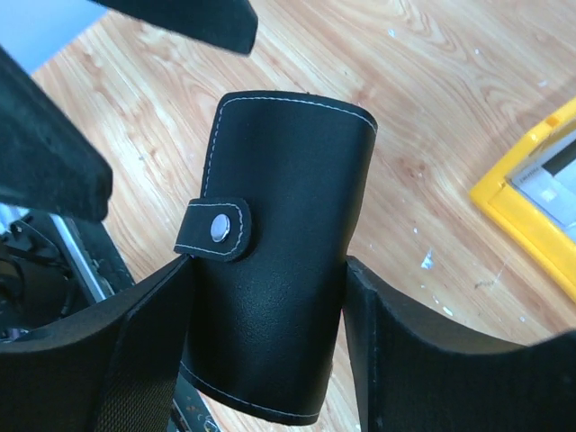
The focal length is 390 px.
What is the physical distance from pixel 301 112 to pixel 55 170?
8.6cm

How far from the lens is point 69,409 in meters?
0.062

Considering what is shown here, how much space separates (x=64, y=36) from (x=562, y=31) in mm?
567

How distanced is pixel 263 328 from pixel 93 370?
61 millimetres

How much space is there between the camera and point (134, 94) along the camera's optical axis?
0.439 metres

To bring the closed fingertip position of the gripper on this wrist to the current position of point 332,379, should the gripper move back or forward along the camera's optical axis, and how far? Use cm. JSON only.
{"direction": "forward", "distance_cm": 16.8}

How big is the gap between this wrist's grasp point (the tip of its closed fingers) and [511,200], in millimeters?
218

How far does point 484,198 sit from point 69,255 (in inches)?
15.46

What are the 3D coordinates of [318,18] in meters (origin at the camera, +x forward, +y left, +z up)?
(0.412, -0.032, 0.212)

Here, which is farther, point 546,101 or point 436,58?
point 436,58

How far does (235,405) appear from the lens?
12.1 centimetres

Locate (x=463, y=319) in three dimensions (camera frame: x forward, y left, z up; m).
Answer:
(0.307, -0.139, -0.082)

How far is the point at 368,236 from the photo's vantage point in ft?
1.117

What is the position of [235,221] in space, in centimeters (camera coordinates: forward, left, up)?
(12.4, 1.7, -0.2)

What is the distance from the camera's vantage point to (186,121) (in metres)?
0.414

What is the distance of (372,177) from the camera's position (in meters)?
0.354

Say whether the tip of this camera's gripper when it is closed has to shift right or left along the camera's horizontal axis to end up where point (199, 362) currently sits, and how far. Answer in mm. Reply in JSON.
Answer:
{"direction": "left", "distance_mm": 22}

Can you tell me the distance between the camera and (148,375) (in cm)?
9.6

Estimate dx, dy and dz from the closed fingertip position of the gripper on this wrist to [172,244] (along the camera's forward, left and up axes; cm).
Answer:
(23.1, 10.6, -0.9)

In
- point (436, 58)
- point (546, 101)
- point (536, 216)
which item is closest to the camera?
point (536, 216)

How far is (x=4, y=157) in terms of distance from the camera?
0.197 feet

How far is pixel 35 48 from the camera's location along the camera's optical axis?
0.491m

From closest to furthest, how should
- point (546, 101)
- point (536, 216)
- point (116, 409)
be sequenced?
point (116, 409)
point (536, 216)
point (546, 101)

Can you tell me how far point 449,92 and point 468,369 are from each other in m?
0.362

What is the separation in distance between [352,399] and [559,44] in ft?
1.182

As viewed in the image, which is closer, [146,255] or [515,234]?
[515,234]

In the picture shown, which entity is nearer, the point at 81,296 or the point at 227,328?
the point at 227,328
